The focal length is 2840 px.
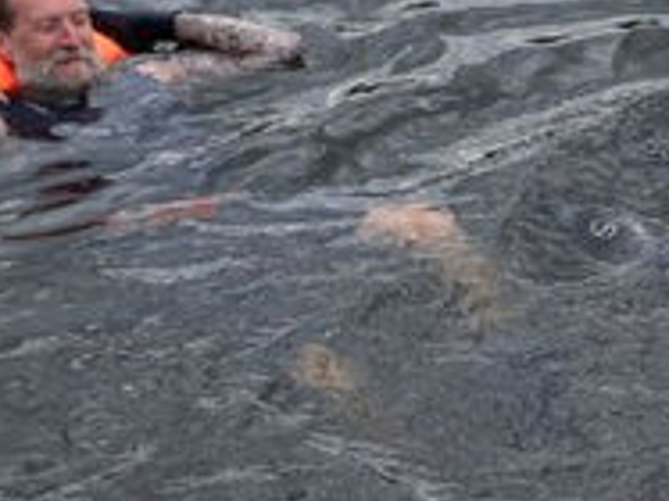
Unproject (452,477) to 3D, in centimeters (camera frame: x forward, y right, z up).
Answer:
(730, 30, -58)

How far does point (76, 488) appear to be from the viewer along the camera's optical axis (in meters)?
7.46

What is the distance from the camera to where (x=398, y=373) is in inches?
311

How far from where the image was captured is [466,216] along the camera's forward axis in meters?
8.95

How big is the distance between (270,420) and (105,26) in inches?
126

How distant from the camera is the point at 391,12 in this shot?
10.9 meters

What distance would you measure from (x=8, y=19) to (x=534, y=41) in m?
1.90

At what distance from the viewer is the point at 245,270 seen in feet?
28.5

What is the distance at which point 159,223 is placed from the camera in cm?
915

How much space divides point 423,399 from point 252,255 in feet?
4.06

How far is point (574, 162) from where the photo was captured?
9295 mm

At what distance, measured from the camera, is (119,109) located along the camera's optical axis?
397 inches

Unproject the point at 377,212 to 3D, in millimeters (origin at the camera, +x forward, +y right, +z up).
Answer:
(8890, 138, 117)

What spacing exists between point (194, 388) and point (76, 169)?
6.62ft

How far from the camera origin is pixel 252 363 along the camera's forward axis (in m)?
8.02

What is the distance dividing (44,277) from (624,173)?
1891 millimetres

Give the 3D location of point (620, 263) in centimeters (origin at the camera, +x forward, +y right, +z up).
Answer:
(850, 86, -4)
